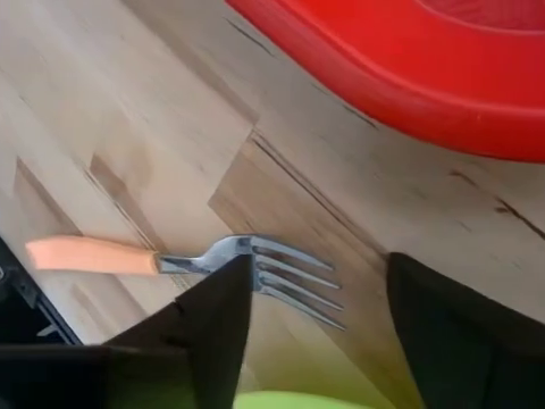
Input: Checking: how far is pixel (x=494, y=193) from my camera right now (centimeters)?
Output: 9 cm.
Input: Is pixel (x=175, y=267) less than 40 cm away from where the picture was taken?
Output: Yes.
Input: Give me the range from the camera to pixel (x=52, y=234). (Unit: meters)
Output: 0.23 m.
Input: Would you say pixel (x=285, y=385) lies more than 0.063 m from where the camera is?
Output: Yes.
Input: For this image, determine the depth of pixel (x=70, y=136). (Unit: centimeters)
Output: 18 cm.
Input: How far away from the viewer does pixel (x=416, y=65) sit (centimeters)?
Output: 7 cm.
